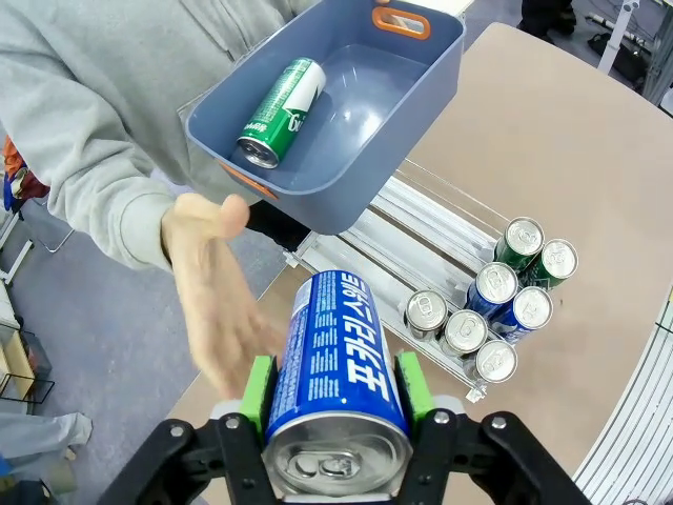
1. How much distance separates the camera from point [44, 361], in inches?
about 64.4 inches
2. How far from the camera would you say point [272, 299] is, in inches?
about 24.6 inches
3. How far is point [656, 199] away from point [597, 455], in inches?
about 20.1 inches
